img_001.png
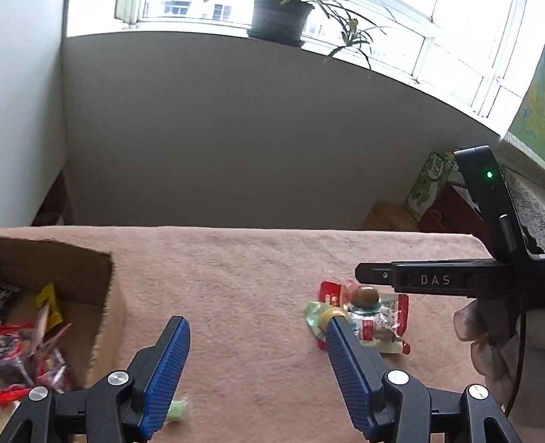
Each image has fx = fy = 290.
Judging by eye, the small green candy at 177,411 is 6 inches from the camera.
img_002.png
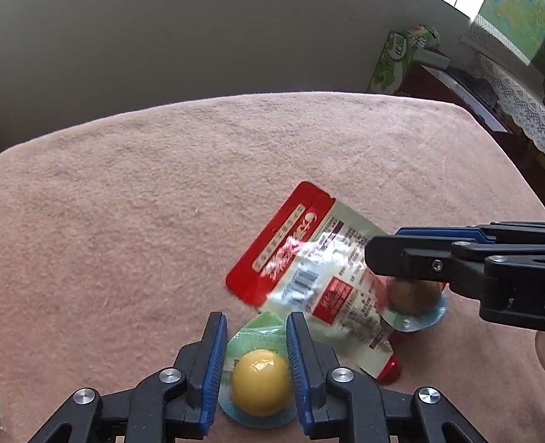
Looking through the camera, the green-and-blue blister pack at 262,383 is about 4 inches away.
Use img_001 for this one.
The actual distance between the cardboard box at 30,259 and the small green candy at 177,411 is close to 7 inches.
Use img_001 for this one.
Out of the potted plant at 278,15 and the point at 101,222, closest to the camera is the potted plant at 278,15.
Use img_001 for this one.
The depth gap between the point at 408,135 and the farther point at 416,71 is 25 inches.
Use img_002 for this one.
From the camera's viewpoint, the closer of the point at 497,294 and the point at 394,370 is the point at 497,294.
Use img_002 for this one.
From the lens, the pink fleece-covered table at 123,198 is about 6 inches away.
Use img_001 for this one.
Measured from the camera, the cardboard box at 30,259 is 7 inches away.
